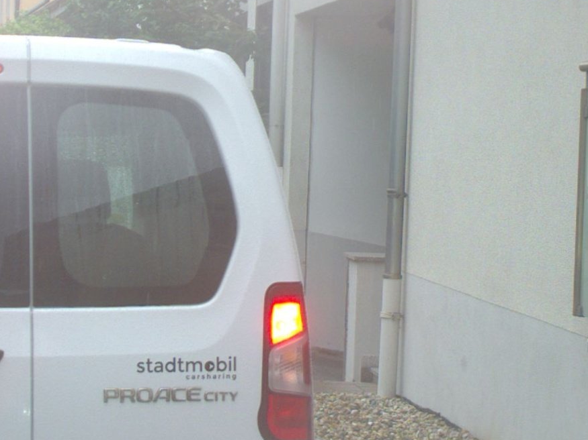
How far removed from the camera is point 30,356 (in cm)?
547

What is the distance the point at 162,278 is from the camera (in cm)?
553

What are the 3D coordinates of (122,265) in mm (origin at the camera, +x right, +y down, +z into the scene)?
(-418, 112, 5626)

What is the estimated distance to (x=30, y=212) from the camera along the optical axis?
5.46m

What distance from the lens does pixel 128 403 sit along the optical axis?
547 cm

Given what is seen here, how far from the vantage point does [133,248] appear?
551cm

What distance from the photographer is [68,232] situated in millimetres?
5525

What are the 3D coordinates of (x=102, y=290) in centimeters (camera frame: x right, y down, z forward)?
(-47, 17, 558)

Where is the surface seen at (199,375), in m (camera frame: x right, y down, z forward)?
(-0.23, 0.37, 5.55)

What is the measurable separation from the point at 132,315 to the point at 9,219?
0.38m

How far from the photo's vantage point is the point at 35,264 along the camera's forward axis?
5.54 meters

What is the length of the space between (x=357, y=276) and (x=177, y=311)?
1408cm

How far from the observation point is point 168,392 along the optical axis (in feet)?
18.2

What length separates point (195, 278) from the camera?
18.2 ft
